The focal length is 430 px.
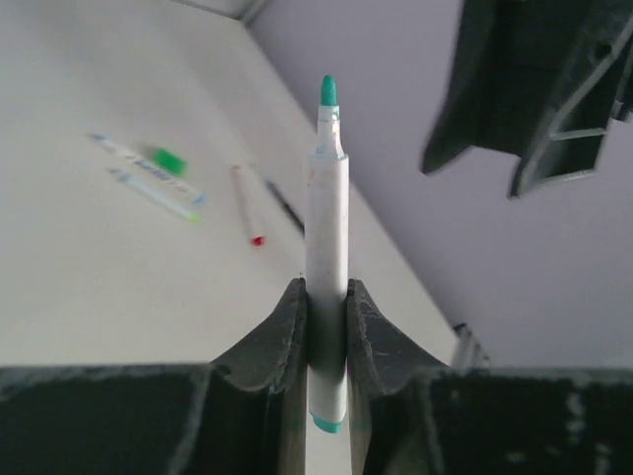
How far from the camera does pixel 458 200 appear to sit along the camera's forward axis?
0.749 metres

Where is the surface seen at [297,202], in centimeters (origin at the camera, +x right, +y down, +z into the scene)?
(-2.6, -4.9, 59.8)

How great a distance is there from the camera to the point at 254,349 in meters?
0.087

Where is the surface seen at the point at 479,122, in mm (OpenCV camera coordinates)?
(100, -71, 257)

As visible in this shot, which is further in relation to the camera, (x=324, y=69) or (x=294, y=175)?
(x=324, y=69)

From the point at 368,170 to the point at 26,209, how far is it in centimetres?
58.6

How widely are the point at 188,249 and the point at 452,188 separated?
0.508m

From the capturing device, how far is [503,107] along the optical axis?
25.1 centimetres

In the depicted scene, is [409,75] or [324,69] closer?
[409,75]

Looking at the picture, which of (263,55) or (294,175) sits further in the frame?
(263,55)

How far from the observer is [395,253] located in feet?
2.456

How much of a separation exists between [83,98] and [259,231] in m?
0.216

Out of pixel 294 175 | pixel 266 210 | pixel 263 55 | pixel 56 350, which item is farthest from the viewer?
pixel 263 55

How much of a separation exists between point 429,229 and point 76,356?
2.058ft

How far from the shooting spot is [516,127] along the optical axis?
25.1cm

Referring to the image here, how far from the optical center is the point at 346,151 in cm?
81.1

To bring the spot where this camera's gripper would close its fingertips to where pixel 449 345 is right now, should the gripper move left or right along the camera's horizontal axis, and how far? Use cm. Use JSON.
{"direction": "right", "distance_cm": 22.4}

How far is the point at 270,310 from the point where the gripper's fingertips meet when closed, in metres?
0.307

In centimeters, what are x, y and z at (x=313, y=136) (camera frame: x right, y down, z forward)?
(-0.5, -17.8, 75.0)

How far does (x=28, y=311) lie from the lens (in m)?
0.282

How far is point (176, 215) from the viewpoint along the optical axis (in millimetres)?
419

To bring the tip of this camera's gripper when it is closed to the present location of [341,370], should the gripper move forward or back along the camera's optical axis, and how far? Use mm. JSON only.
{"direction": "back", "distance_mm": 20}

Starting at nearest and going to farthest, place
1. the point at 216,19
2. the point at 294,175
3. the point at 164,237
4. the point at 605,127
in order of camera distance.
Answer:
the point at 605,127 → the point at 164,237 → the point at 294,175 → the point at 216,19

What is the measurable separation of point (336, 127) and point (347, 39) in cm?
72.1

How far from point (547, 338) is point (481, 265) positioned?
17.7cm

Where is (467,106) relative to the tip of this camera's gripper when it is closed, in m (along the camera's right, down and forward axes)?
(0.080, -0.092, 0.085)

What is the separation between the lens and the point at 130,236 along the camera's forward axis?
1.211 feet
